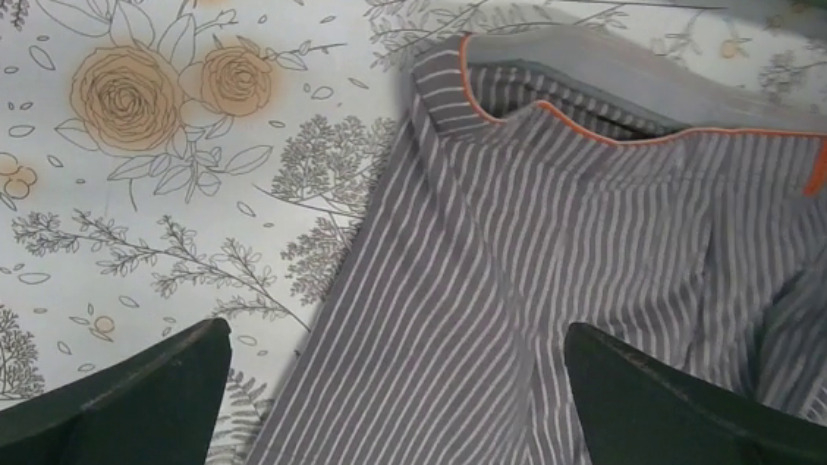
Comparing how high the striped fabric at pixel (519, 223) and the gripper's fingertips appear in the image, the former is higher.
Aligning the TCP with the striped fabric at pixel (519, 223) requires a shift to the right.
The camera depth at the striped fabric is 27.0 centimetres.
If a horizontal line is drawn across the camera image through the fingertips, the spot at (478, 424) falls below it.
